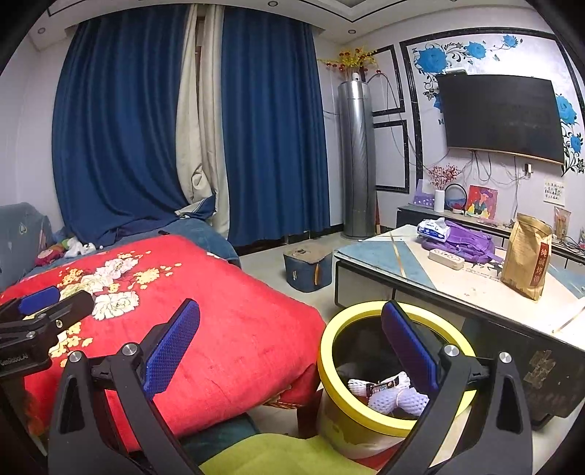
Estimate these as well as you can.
The real-world distance between the point at 365,133 and the point at 272,218 is approximately 1.34 meters.
From the viewpoint of this photo, the point at 313,210 is 2.38 meters away.
Of the point at 244,292 and the point at 332,91, the camera is closer to the point at 244,292.
